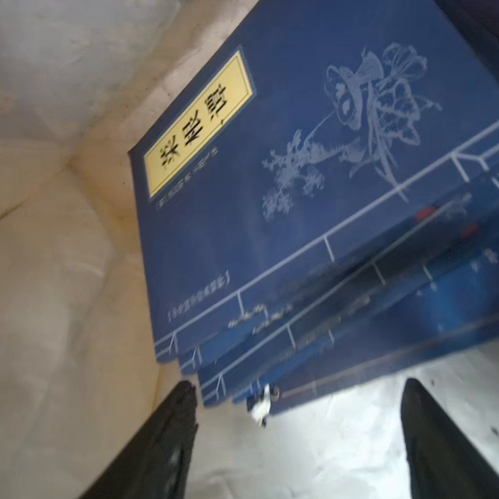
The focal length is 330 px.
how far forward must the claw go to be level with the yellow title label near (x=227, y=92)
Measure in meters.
0.117 m
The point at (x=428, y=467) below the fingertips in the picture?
yes
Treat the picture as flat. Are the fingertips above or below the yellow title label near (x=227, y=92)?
below
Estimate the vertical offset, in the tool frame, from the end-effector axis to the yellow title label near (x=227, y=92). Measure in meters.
0.062 m up
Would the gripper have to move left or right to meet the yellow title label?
left
